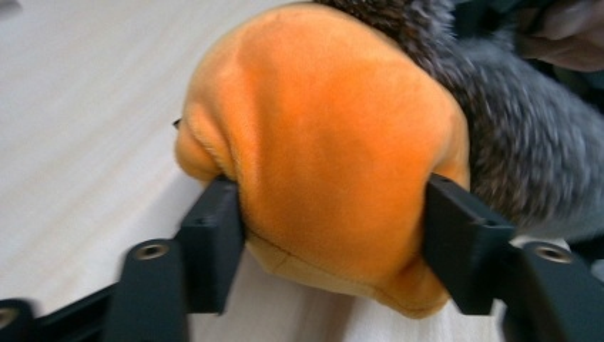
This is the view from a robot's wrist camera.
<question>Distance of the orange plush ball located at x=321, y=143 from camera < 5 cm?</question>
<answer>nope</answer>
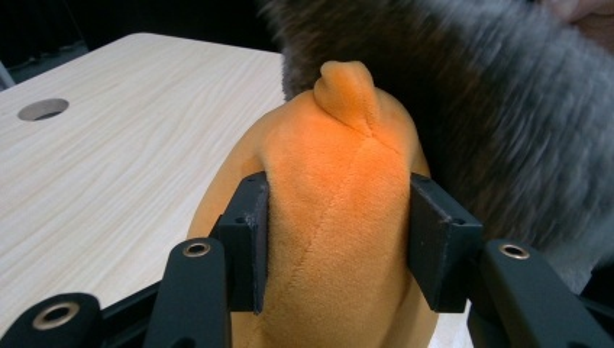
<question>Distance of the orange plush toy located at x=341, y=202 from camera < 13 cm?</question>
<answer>yep</answer>
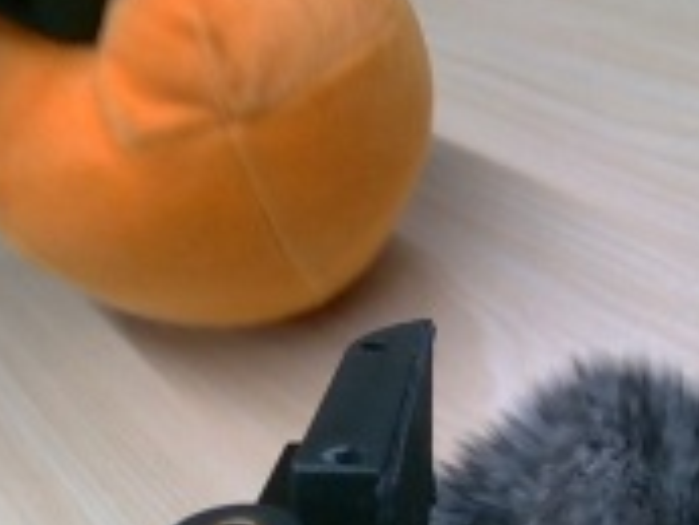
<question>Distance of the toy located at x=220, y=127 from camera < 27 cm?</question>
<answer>yep</answer>
